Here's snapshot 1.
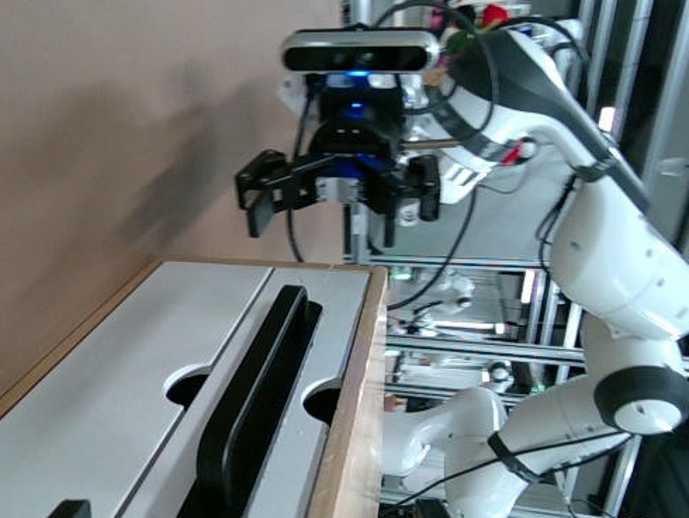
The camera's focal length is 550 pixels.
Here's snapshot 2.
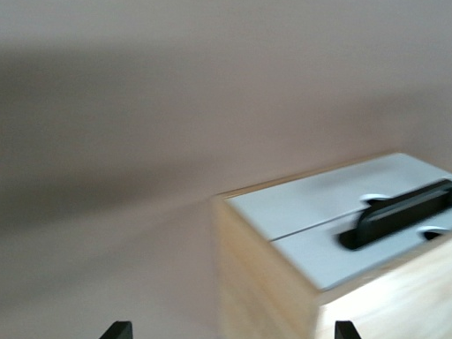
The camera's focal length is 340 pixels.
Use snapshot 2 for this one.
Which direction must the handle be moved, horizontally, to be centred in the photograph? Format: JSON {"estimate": "left"}
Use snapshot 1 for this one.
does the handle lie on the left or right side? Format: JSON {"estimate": "left"}
